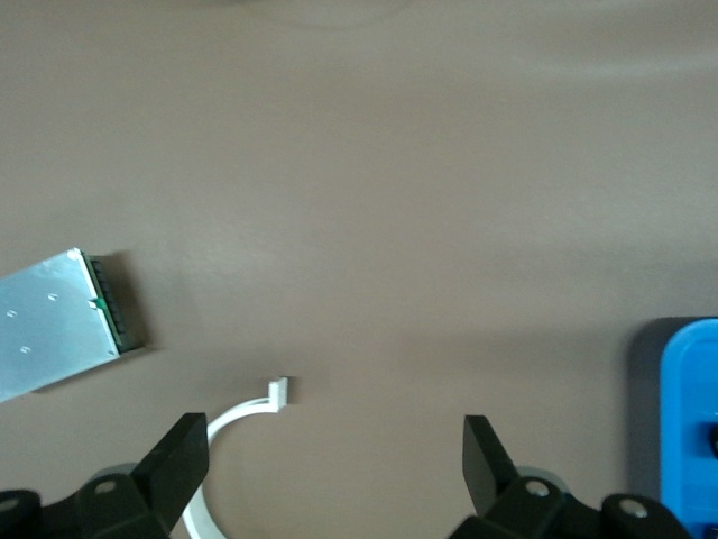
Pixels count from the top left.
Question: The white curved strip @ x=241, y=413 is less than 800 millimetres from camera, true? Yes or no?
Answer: Yes

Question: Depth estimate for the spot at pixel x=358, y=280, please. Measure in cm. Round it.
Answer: It's about 38 centimetres away.

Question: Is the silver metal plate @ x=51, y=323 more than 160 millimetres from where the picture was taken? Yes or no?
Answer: Yes

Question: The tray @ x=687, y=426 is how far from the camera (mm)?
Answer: It's about 355 millimetres away.

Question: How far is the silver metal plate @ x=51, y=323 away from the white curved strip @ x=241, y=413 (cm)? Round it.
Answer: 18 centimetres

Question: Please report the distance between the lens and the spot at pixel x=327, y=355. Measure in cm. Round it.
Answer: About 38 centimetres from the camera.

